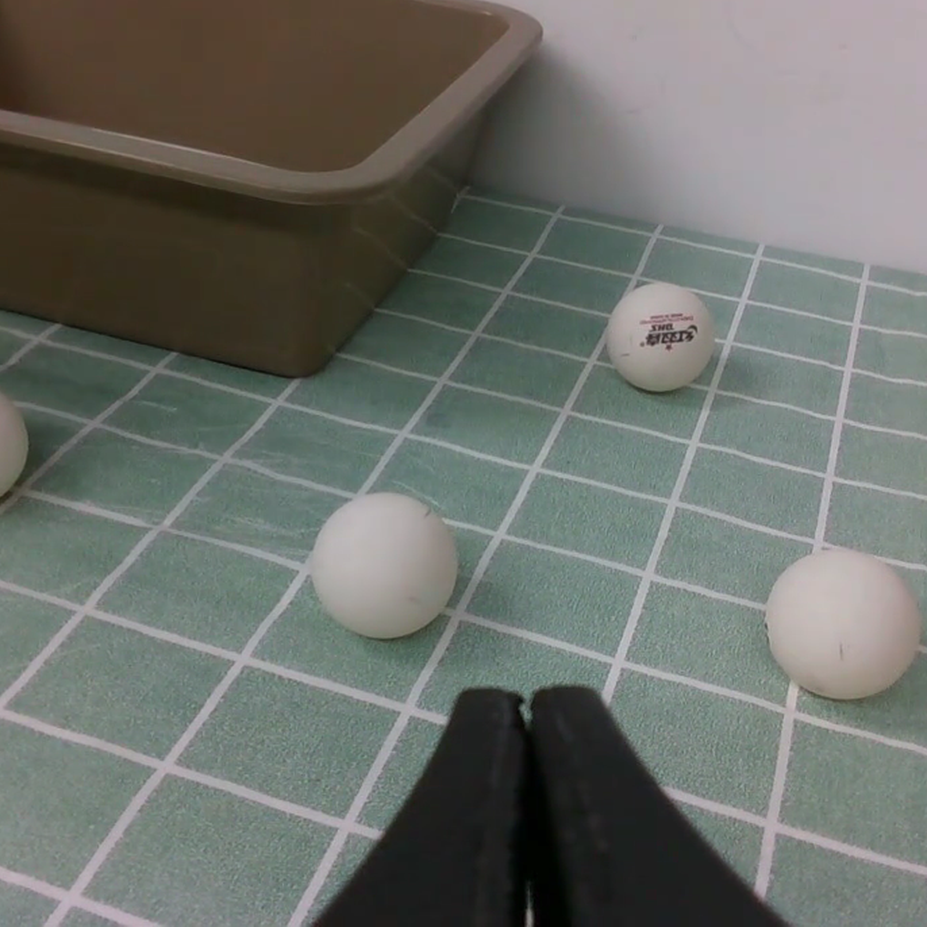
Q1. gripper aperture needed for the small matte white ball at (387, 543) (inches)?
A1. 1.6 inches

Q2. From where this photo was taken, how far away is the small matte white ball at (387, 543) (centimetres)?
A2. 32.6 centimetres

